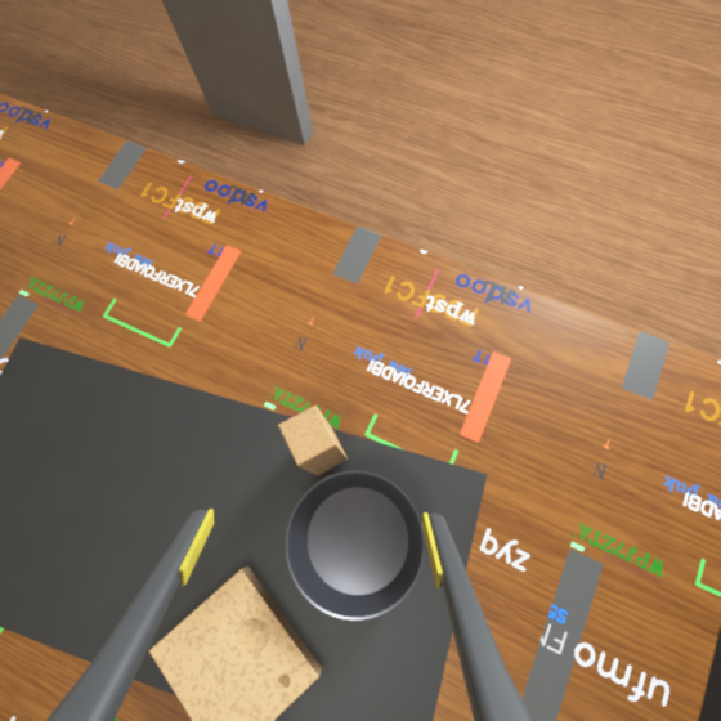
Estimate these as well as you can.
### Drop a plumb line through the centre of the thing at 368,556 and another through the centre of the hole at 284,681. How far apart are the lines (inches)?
Roughly 5 inches.

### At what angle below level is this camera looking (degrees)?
Roughly 73°.

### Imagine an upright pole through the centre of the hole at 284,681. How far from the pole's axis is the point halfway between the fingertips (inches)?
Roughly 5 inches.

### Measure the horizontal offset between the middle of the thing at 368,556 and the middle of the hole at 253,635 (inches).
Roughly 4 inches.

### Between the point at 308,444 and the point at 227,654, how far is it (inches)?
Roughly 7 inches.

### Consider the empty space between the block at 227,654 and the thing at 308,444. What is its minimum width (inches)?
Roughly 4 inches.

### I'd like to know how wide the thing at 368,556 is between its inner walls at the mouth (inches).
Roughly 4 inches.

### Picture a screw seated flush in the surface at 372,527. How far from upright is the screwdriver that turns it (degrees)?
Roughly 0°.

